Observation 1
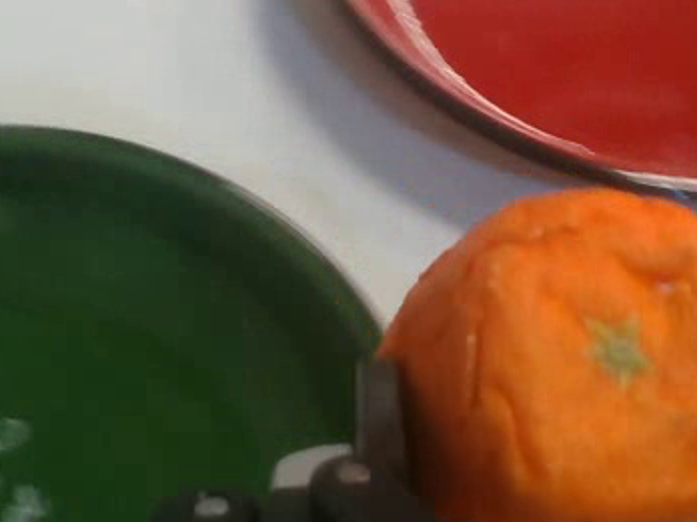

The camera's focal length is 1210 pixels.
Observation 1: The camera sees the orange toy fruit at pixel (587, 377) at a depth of 15.3 centimetres.
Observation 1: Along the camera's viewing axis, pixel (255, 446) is 30.1 centimetres out.
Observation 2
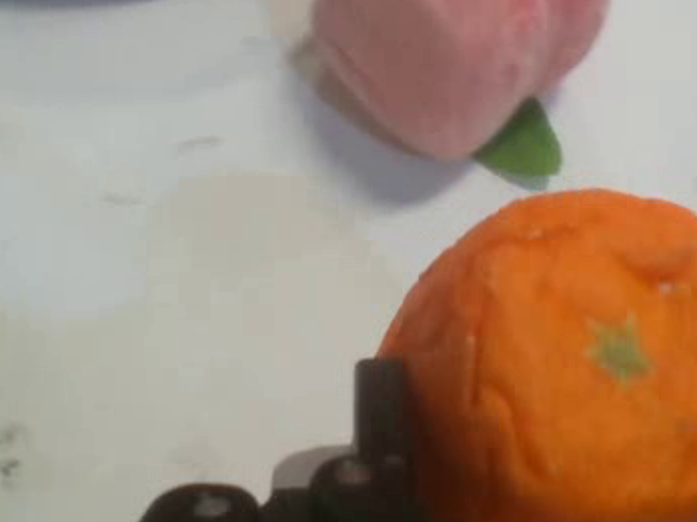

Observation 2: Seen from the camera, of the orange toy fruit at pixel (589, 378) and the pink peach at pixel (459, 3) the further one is the pink peach.
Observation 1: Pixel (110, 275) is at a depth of 31.7 centimetres.
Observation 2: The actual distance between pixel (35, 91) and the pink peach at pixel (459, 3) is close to 11.4 centimetres.
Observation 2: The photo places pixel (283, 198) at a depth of 31.0 centimetres.
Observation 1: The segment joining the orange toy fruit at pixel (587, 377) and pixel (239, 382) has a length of 16.6 centimetres.
